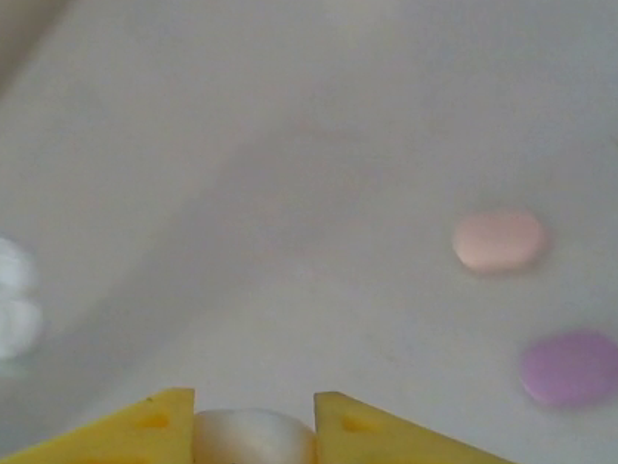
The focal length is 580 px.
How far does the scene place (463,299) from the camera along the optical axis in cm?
43.2

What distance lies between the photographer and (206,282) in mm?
494

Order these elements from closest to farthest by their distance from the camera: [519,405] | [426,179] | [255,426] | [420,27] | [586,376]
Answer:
1. [255,426]
2. [586,376]
3. [519,405]
4. [426,179]
5. [420,27]

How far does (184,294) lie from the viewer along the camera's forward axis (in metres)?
0.494

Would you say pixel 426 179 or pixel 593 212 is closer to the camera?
pixel 593 212

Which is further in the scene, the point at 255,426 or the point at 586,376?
the point at 586,376

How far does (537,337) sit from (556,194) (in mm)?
111

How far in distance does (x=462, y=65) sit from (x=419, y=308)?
0.225 meters

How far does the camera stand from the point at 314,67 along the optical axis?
56.7 centimetres

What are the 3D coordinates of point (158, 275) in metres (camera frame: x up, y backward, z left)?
(-0.039, -0.509, 0.134)

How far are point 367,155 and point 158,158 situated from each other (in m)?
0.210

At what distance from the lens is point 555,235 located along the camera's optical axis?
0.434 metres

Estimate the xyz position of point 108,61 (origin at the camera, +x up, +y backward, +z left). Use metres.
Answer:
(0.202, -0.661, 0.237)

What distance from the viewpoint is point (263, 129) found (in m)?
0.550

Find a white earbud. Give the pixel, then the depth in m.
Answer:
(256, 458), 0.087 m

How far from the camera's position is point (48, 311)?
0.524 metres

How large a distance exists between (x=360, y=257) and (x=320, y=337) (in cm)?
7.0

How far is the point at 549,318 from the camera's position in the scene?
16.17 inches
